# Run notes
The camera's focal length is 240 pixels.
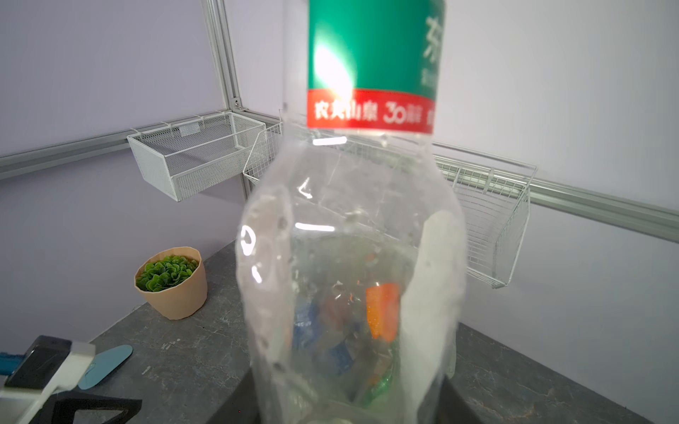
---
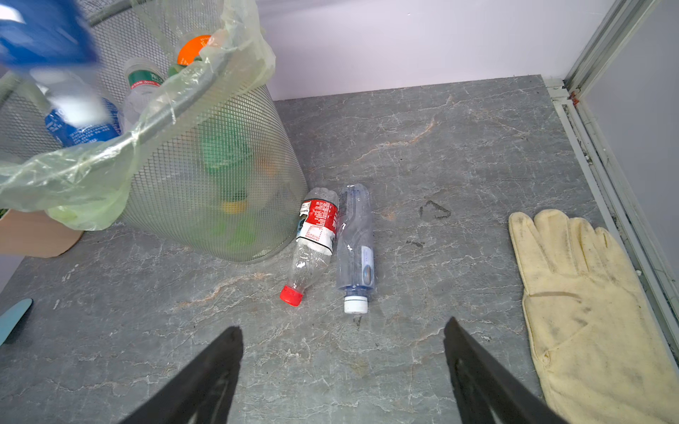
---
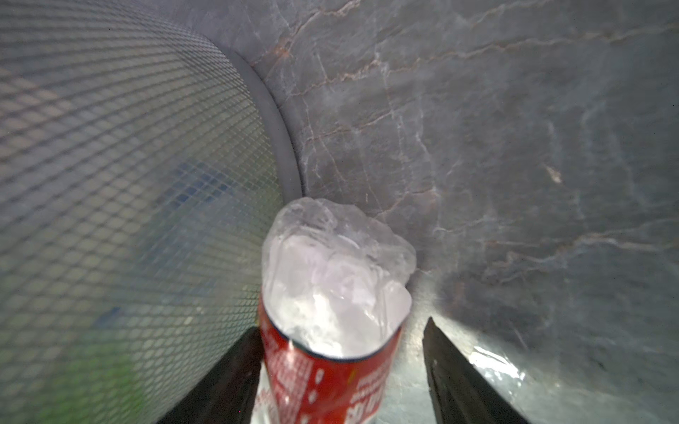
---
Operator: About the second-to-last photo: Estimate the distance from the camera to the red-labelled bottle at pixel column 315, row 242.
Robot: 354 mm.
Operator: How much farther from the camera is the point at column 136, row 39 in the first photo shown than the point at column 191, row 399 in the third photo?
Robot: 443 mm.
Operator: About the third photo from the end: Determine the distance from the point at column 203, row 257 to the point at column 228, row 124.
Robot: 416 mm.
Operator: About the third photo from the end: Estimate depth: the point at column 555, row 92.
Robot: 350 mm.
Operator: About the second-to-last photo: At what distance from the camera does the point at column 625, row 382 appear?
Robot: 263 mm.
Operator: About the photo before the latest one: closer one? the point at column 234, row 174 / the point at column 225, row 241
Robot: The point at column 234, row 174.
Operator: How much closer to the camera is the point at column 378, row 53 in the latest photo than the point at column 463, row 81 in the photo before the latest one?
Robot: 417 mm.
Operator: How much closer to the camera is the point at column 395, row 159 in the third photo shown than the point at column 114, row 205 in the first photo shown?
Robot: 442 mm.
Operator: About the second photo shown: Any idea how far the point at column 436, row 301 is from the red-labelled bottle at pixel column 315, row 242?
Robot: 190 mm.
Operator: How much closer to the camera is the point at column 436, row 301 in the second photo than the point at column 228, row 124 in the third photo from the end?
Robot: 370 mm.
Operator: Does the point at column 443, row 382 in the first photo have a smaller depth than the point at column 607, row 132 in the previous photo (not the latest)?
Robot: Yes.
